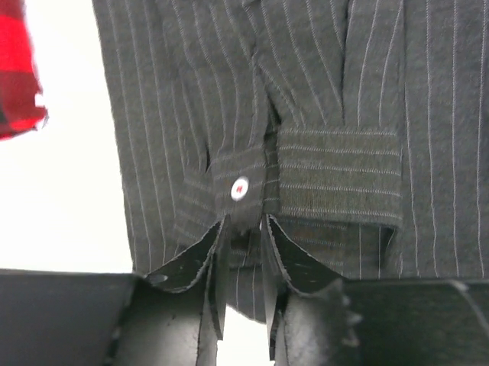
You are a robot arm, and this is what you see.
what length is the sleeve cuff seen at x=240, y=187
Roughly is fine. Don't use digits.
five centimetres
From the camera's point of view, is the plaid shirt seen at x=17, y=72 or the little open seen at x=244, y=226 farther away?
the plaid shirt
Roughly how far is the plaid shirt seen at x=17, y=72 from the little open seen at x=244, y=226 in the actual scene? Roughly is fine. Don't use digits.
twenty-one centimetres
